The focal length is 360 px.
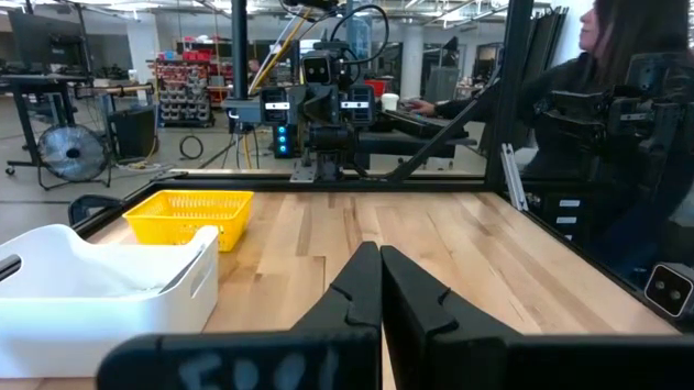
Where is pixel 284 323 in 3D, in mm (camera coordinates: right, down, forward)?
(-51, 105, 291)

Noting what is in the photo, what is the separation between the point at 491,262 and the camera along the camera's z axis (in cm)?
37.2

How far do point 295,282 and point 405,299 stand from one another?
28.4 centimetres

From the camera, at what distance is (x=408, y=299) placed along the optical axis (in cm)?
7.2

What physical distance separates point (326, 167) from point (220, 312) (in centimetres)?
35.1

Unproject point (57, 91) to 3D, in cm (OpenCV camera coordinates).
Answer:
(-205.1, -73.3, 252.4)

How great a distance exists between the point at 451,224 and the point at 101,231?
43.3 cm

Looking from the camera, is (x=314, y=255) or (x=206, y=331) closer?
(x=206, y=331)

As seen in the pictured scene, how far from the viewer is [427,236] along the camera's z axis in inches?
16.47

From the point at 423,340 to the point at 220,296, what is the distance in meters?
0.301

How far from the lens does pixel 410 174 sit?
0.581 meters

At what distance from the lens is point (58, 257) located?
0.314 m

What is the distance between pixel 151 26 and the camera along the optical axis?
10.100 feet

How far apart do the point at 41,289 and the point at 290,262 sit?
21.0cm

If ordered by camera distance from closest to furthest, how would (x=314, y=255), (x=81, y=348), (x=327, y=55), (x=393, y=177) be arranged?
(x=81, y=348), (x=314, y=255), (x=327, y=55), (x=393, y=177)

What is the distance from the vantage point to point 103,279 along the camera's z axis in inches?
12.59

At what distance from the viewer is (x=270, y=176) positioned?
0.590 metres

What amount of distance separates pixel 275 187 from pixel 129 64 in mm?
3402

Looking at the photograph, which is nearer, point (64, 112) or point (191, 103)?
point (64, 112)

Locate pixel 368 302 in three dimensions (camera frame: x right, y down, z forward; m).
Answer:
(0.004, 0.021, 0.069)

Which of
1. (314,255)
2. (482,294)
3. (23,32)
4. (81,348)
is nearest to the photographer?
(81,348)

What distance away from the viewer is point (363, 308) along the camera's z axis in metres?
0.066
